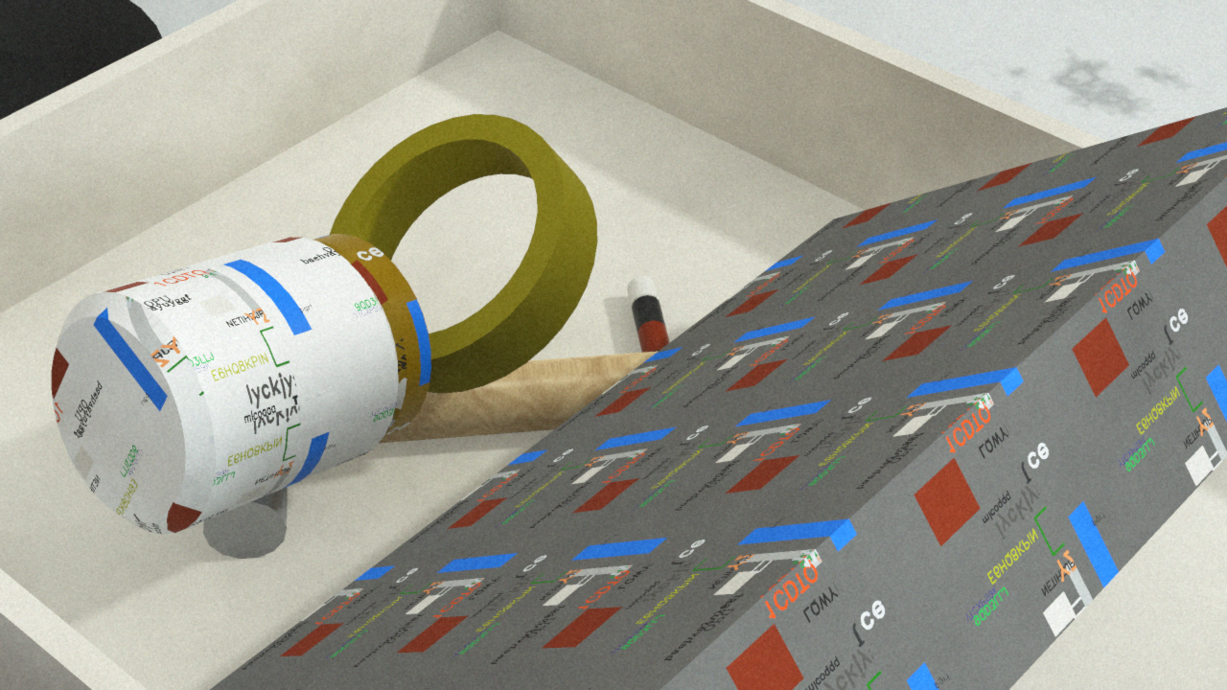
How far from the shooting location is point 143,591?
0.643m

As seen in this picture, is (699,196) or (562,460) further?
(699,196)

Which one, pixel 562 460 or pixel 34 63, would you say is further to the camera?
pixel 34 63

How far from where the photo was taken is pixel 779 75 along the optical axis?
0.796 metres

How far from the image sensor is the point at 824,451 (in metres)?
0.469

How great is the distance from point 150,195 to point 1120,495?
17.60 inches

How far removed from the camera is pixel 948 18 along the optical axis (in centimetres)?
92.0

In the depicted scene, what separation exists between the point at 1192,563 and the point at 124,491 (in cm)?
34.6

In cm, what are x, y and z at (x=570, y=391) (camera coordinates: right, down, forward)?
(-1.5, 1.6, 68.5)

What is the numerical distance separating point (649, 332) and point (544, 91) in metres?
0.181

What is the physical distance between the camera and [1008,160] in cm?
73.7

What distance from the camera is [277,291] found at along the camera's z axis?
59.8 cm

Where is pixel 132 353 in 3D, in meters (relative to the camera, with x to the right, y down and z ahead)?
(-0.139, 0.002, 0.571)

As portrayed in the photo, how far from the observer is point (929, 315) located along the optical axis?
53.3 centimetres

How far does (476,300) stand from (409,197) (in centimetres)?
6.6

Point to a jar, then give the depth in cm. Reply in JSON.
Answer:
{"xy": [238, 377], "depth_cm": 57.3}

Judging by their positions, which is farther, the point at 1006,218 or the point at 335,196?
the point at 335,196

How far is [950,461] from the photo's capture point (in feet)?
1.440
